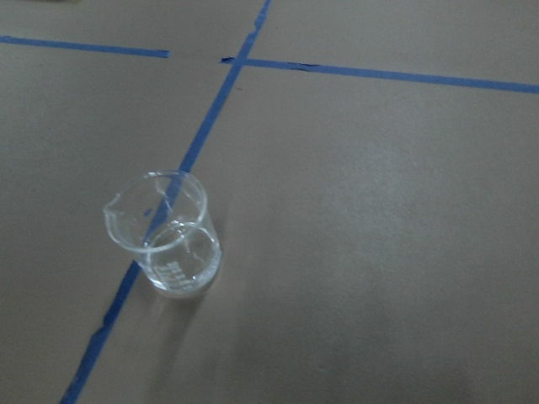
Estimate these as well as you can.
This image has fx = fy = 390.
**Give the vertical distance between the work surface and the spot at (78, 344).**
0.0 cm

